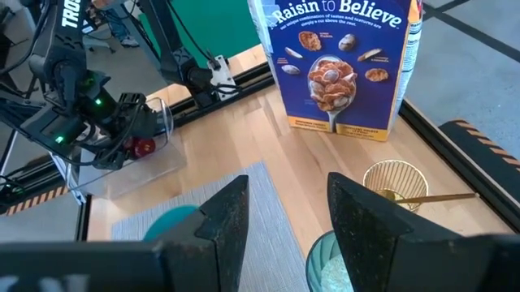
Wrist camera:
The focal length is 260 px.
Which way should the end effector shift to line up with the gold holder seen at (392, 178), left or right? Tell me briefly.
Right, that's it.
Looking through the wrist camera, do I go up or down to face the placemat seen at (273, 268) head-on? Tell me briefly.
Down, in the image.
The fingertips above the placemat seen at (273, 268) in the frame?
Yes.
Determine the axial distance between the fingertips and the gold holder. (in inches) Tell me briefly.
I'd say 10.1 in.
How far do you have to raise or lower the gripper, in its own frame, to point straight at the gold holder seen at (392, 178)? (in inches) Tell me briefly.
Move the gripper 5.1 in down.
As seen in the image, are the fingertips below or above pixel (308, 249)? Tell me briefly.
In the image, the fingertips are above pixel (308, 249).
